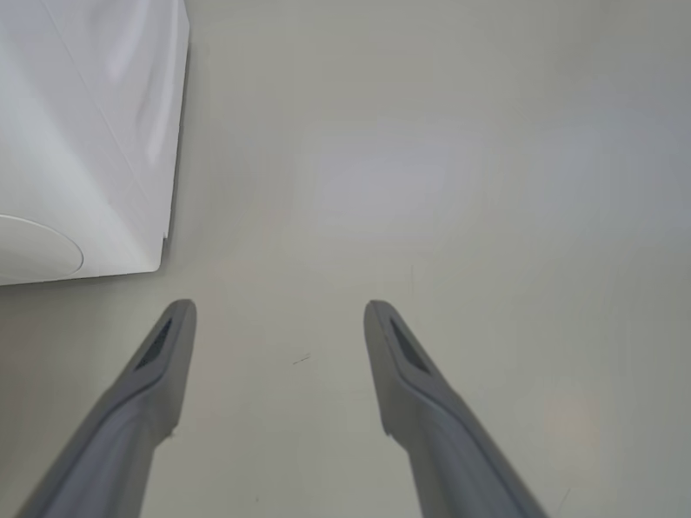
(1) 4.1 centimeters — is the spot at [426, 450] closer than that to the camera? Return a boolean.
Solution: False
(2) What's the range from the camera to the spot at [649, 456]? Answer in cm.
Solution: About 33 centimeters.
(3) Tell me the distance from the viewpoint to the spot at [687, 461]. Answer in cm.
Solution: About 33 centimeters.
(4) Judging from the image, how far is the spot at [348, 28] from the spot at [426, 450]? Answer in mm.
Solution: About 628 millimeters.
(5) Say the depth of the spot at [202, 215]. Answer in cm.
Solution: About 42 centimeters.
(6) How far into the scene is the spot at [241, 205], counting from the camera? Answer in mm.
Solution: About 433 millimeters.
